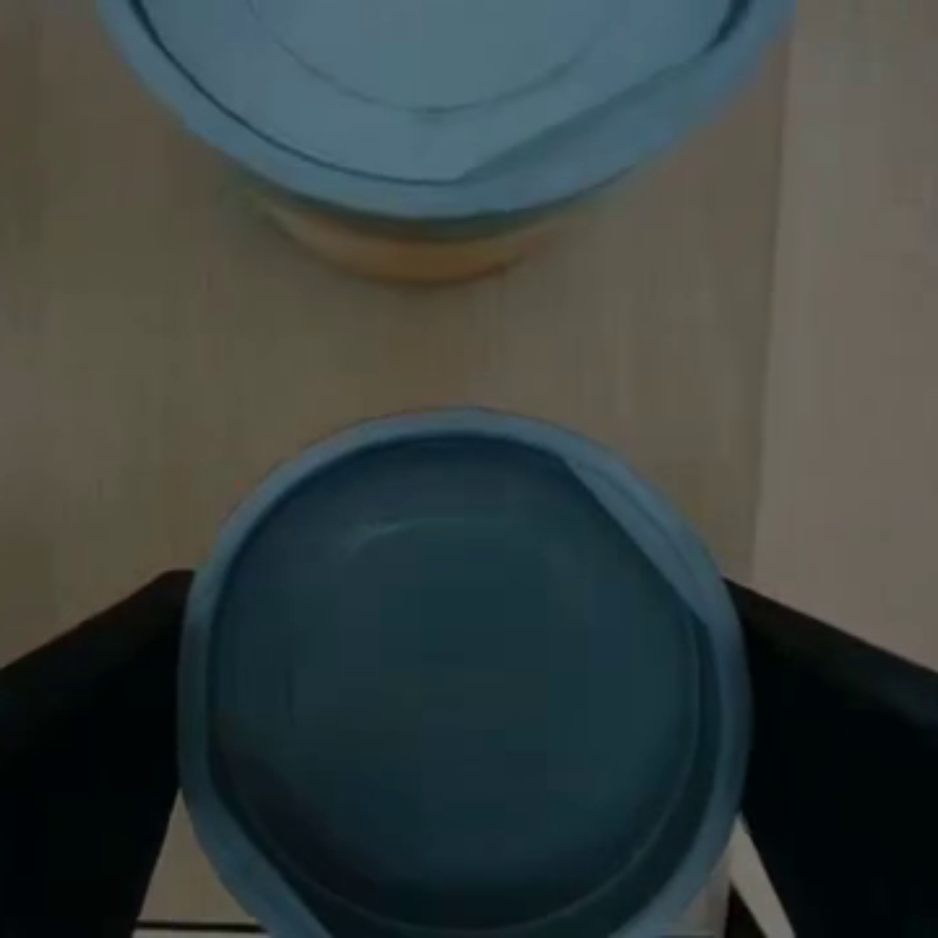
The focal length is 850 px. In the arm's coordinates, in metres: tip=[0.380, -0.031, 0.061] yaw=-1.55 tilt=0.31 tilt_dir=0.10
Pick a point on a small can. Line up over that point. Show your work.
Small can: at (457, 663)
Spot straight below the gripper: (464, 625)
Error right in the image: about -0.001 m
Error up in the image: about -0.001 m
Image right, in the arm's axes = (cos(yaw), sin(yaw)) = (cos(-1.55), sin(-1.55)) = (0.021, -1.000)
Image up, in the arm's axes = (-sin(yaw), cos(yaw)) = (1.000, 0.021)
Move = error right * image right + error up * image up = -0.001 * (0.021, -1.000) + (-0.001) * (1.000, 0.021) = (-0.001, 0.001) m
New position = tip + move = (0.380, -0.031) + (-0.001, 0.001) = (0.379, -0.030) m
Length of the move = sqrt((-0.001)^2 + 0.001^2) = 0.001 m
Lined up before moving (within 0.02 m)? 0.001 < 0.02, so yes
